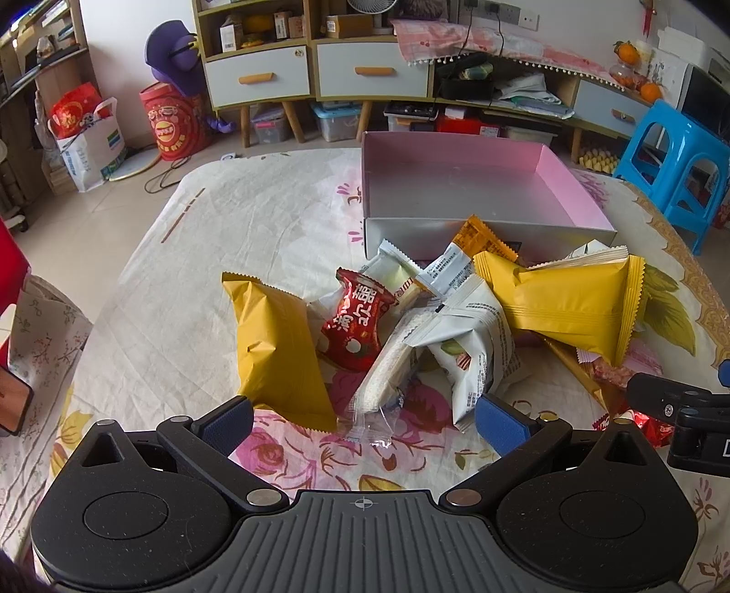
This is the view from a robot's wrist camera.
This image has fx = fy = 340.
closer: the point at (470, 33) or the point at (306, 353): point at (306, 353)
depth at the point at (616, 363) (millimetres): 183
the point at (482, 55) distance from lens (millimetres): 817
sensor-to-point at (465, 394) distance (millimetres): 199
distance the point at (367, 40) to the point at (465, 394) (millimetres): 1100
